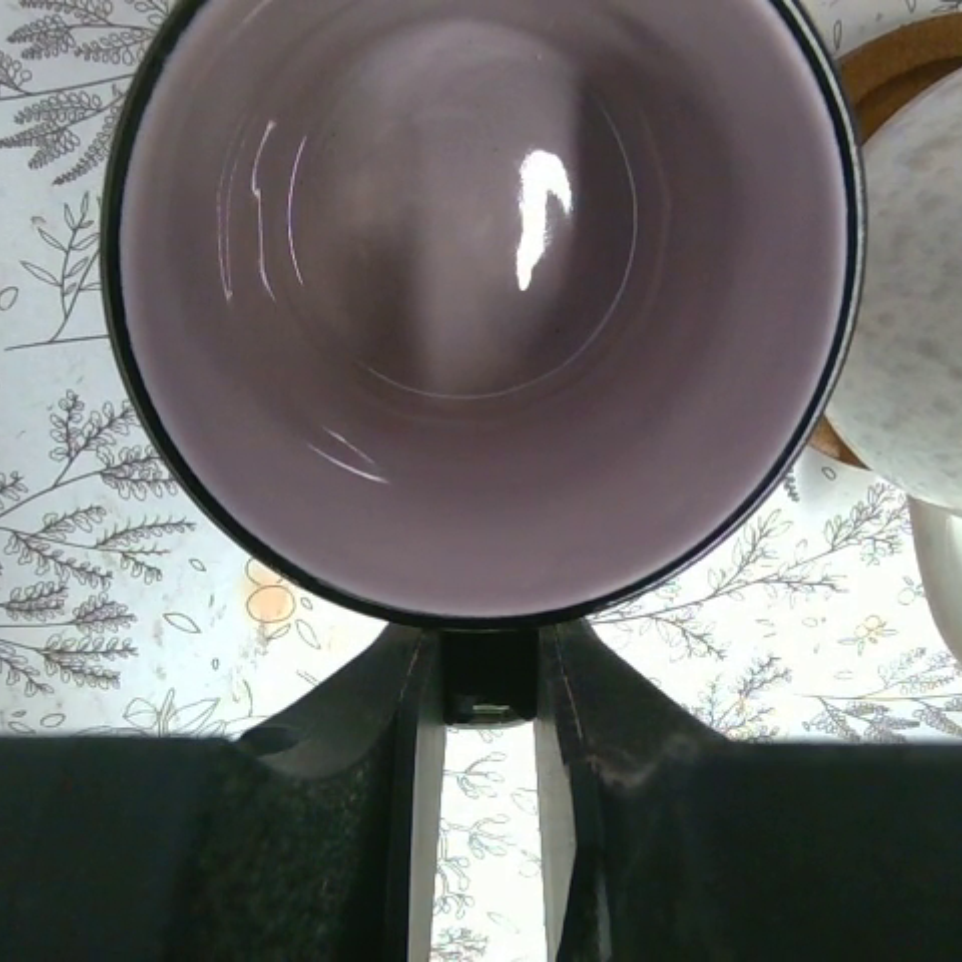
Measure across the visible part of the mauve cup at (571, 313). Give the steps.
True span ≈ 8.6 cm
Edges: (109, 313), (852, 313)
Apparent span = 852 − 109 = 743 px
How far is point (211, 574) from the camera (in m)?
0.204
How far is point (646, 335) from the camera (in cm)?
12.2
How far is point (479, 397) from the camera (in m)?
0.131
